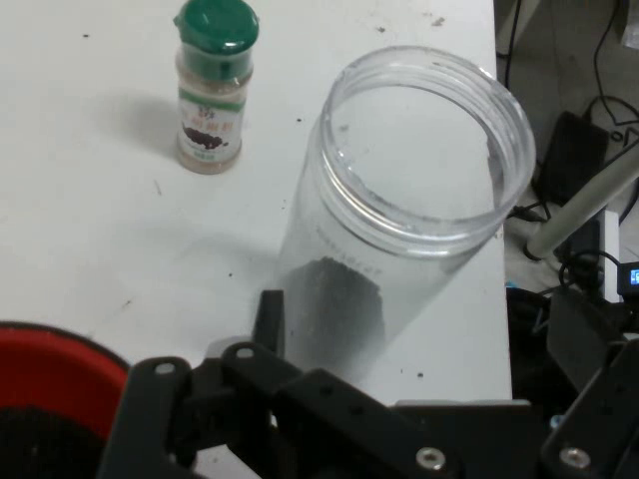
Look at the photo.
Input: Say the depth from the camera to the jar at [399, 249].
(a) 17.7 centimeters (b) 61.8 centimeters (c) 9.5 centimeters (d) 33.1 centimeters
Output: a
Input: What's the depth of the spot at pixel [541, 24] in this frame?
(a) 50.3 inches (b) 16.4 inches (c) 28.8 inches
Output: a
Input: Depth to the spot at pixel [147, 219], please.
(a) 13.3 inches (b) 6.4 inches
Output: a
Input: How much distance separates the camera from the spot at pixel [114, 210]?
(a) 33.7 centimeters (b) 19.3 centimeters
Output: a
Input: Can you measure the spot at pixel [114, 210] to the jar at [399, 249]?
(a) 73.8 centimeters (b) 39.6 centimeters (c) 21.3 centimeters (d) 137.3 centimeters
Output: c
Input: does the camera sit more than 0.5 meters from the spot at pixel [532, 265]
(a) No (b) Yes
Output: b
